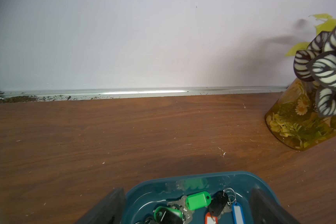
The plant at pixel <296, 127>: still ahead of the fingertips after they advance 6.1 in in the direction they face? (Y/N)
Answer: Y
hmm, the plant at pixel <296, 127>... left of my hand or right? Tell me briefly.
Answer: Right, judging by the image.
